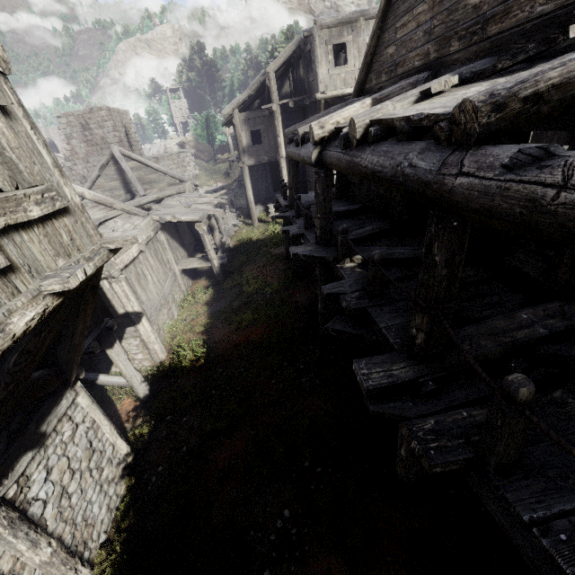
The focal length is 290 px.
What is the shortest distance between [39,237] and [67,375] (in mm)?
3563

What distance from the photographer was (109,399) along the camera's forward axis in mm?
10305

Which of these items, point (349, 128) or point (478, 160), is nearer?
point (478, 160)

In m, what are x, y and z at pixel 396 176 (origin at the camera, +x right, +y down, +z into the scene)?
(1.29, -1.31, 3.39)

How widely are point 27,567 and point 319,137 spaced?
9.08 m

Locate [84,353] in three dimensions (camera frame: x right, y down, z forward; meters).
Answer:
(-5.16, 1.68, 7.32)

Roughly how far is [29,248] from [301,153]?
6.47 meters

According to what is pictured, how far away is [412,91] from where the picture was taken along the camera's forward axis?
4.39 meters

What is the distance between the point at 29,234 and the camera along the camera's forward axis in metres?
3.46

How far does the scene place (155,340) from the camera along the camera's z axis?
442 inches

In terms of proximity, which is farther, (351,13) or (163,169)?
(163,169)

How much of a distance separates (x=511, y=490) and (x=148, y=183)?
80.6 ft

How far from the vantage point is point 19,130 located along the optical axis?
369cm

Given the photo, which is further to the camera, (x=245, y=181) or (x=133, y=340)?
(x=245, y=181)

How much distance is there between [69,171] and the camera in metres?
26.9

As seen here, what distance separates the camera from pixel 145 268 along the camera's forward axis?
1220 centimetres

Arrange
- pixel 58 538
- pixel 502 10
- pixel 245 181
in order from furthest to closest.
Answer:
pixel 245 181
pixel 58 538
pixel 502 10

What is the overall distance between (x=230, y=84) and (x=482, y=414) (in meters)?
81.1

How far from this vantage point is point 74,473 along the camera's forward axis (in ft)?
18.9

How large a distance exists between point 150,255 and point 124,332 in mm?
3734

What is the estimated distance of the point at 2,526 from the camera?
4234 millimetres

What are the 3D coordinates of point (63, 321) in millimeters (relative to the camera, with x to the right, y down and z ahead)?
(-3308, 497, 4242)

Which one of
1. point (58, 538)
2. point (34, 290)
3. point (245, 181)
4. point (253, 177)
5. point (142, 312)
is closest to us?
point (34, 290)
